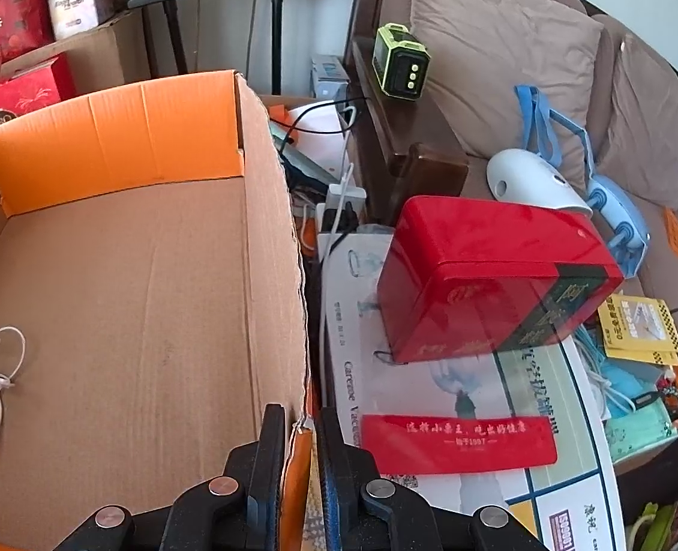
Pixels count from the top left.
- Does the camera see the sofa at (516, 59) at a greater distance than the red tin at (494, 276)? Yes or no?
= yes
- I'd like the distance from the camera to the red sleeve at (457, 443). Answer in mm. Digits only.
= 253
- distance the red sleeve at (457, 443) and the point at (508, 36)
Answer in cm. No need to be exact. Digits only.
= 84
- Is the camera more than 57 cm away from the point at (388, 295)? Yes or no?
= no
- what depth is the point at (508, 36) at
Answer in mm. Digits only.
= 645
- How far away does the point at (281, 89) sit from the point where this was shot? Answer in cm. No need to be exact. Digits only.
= 90
